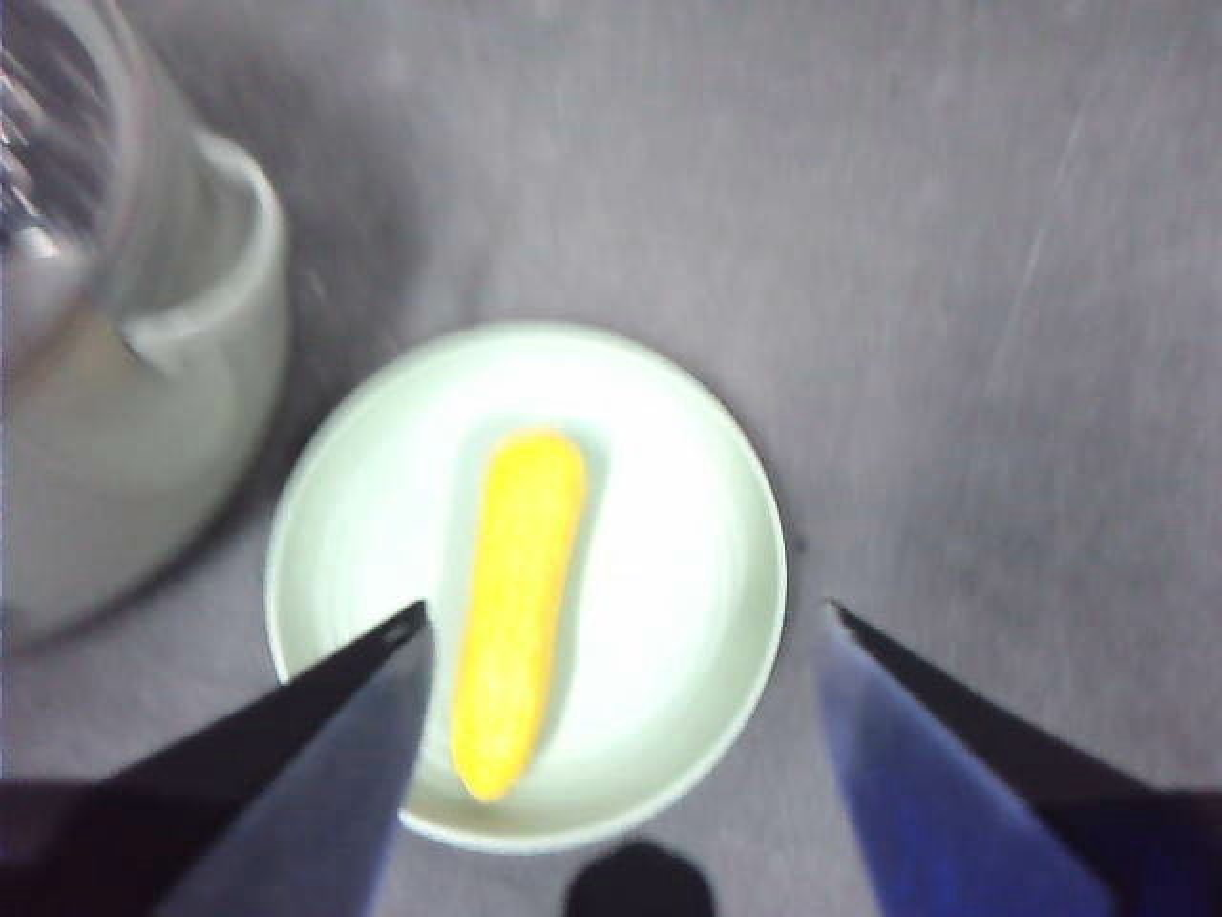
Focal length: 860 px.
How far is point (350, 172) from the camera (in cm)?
42.8
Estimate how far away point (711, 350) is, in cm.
39.7
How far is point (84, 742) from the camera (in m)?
0.334
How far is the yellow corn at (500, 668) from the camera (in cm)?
31.5
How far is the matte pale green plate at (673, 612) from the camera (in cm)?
33.8
